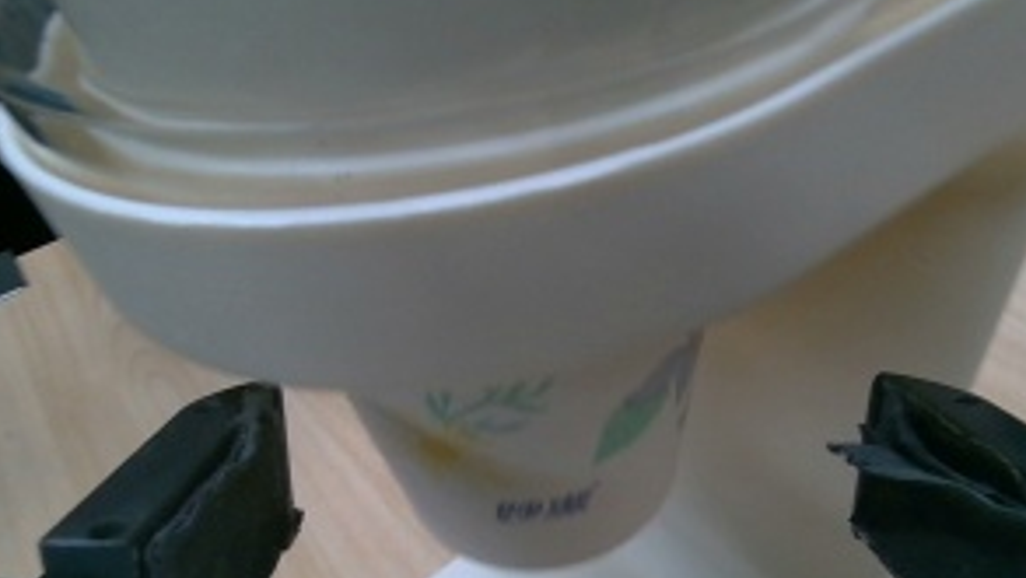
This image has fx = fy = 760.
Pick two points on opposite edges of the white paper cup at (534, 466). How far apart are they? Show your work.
Actual size ≈ 4.3 cm
Edge pixels: (407, 490), (679, 440)
Size in pixels = √((679 - 407)² + (490 - 440)²) = 277 px
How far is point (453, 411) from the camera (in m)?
0.096
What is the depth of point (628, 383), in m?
0.098
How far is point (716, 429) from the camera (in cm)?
17.4
